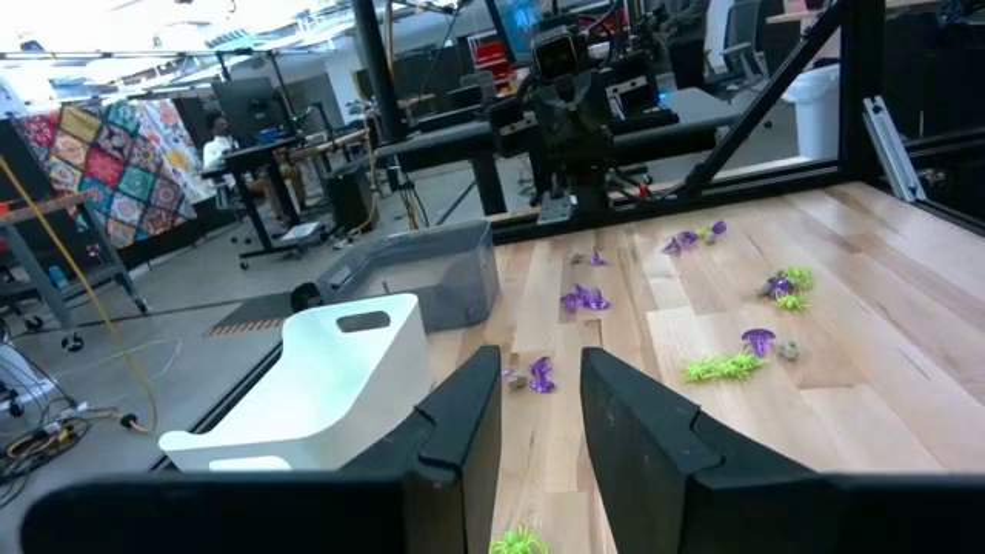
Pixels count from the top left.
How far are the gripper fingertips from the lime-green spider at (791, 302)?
approx 410 mm
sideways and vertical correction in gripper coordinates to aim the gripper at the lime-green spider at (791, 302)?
248 mm right; 110 mm down
